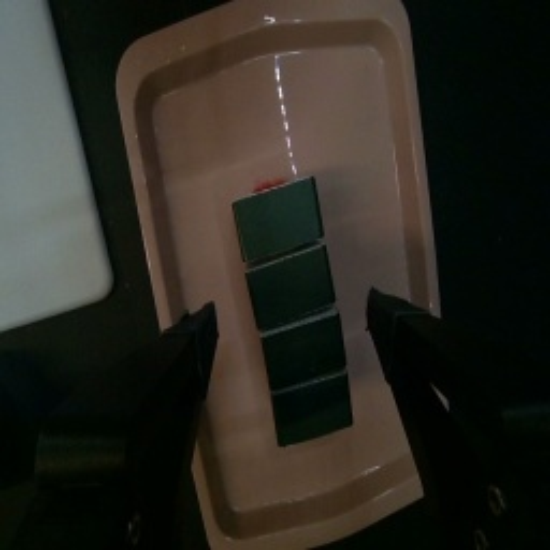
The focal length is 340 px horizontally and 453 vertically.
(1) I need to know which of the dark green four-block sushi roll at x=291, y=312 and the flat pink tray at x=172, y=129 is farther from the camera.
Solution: the flat pink tray
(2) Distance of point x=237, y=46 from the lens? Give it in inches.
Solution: 6.7 inches
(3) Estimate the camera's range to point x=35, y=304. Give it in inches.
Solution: 6.8 inches
